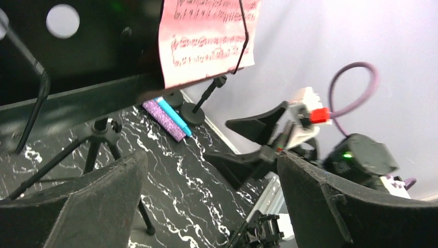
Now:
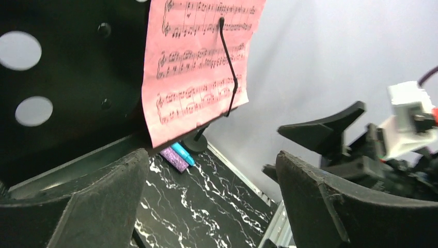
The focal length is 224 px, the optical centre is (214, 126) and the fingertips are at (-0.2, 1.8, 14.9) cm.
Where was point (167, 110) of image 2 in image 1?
[180, 54]
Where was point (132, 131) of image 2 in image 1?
[146, 70]
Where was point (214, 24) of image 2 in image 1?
out of view
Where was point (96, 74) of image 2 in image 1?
out of view
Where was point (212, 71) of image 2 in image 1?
[224, 24]
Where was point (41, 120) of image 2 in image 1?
[67, 33]
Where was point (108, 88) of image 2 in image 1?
[130, 15]
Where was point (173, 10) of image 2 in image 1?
out of view
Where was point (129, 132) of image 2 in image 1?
[144, 71]
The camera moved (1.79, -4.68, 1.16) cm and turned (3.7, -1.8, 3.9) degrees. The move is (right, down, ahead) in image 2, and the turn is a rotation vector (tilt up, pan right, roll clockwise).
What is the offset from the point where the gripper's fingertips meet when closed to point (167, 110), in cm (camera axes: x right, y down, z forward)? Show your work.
In image 1: (180, 54)
Lens distortion: small
Corrected for the turn = (180, 54) rotated by (-3.7, 1.8, -3.9) degrees = (183, 72)
Shift in y = 72 - 110 = -38 px
Pixels from centre = 72 - 126 = -54 px
Depth = (focal length * move down - pixels from centre * move ahead) / shift = (224 * (-4.68) - (-54) * 1.16) / (-38) = (-1048.32 - (-62.64)) / (-38) = -985.68 / (-38) = 25.9 cm
Right of the camera = (x - centre x) * depth / focal length = (167 - 214) * 25.9 / 224 = -5.4 cm
Down from the camera = (y - centre y) * depth / focal length = (110 - 126) * 25.9 / 224 = -1.8 cm
Offset = (right, down, depth) - fingertips = (-5.4, -1.8, 25.9) - (-0.2, 1.8, 14.9) = (-5.2, -3.6, 11.0) cm
Is that point where the fingertips would close? no
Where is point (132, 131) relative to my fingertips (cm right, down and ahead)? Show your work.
In image 1: (146, 70)
Lens distortion: small
Corrected for the turn = (146, 70) rotated by (-3.7, 1.8, -3.9) degrees = (151, 90)
Shift in y = 90 - 131 = -41 px
Pixels from centre = 90 - 126 = -36 px
Depth = (focal length * move down - pixels from centre * move ahead) / shift = (224 * (-4.68) - (-36) * 1.16) / (-41) = (-1048.32 - (-41.76)) / (-41) = -1006.56 / (-41) = 24.6 cm
Right of the camera = (x - centre x) * depth / focal length = (132 - 214) * 24.6 / 224 = -9.0 cm
Down from the camera = (y - centre y) * depth / focal length = (131 - 126) * 24.6 / 224 = 0.5 cm
Offset = (right, down, depth) - fingertips = (-9.0, 0.5, 24.6) - (-0.2, 1.8, 14.9) = (-8.8, -1.3, 9.7) cm
Is that point where the fingertips would close? no
